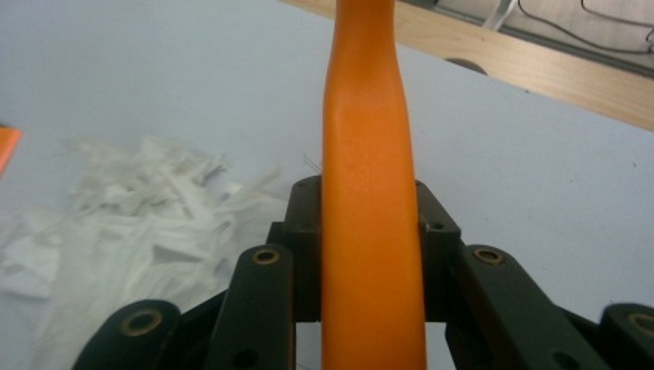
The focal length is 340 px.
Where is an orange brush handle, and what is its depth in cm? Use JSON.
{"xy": [374, 306], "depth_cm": 7.1}
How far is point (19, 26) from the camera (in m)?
0.284
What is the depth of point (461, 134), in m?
0.231
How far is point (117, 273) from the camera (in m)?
0.149
